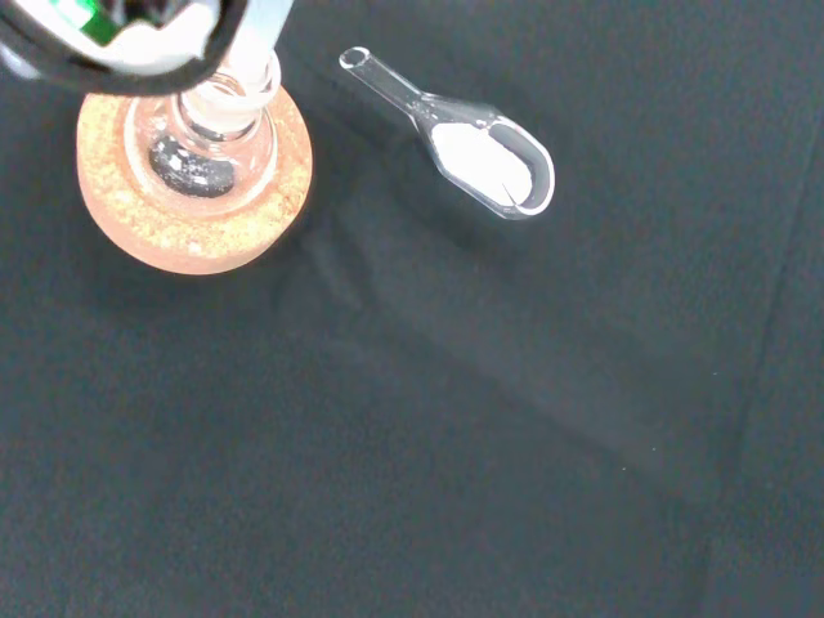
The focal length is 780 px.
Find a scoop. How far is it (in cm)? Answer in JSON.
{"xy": [479, 148], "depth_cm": 33.7}
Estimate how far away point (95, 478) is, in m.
0.268
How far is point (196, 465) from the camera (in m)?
0.281
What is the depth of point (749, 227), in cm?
41.0
